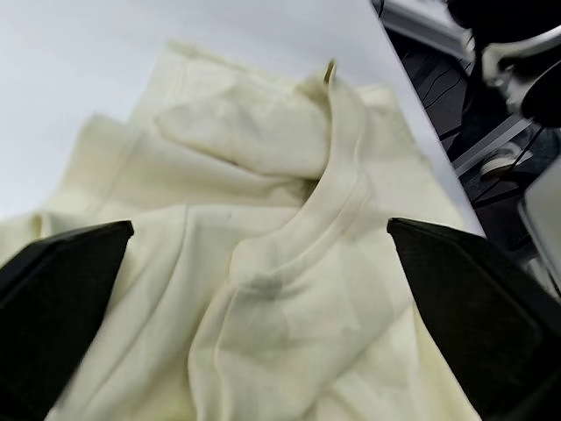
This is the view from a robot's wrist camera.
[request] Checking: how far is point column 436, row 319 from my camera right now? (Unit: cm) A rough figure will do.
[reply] I'd say 7 cm.
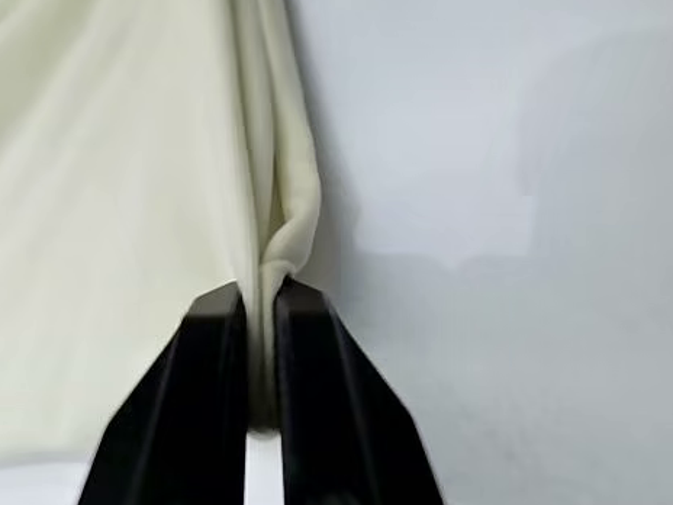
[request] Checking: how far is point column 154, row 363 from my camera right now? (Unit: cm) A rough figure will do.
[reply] I'd say 7 cm.
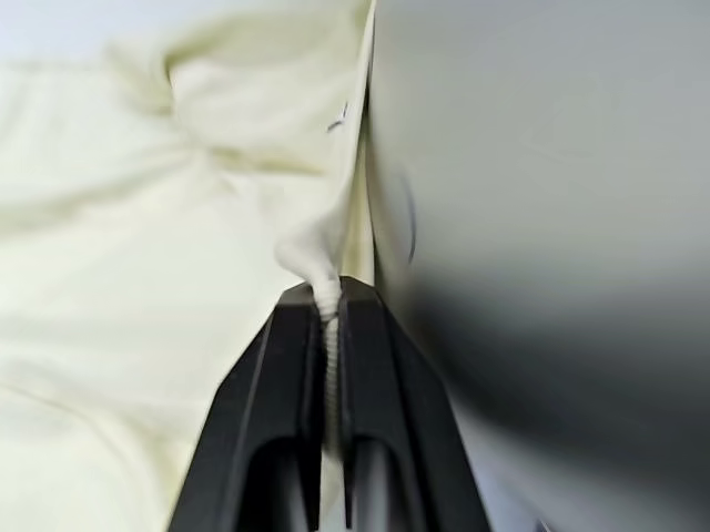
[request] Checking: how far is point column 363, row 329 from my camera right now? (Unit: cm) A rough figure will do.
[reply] I'd say 7 cm.
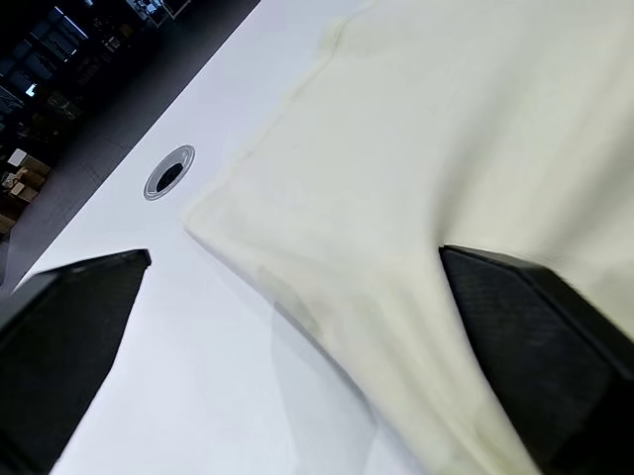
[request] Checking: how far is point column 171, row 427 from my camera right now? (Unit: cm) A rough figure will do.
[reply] I'd say 13 cm.
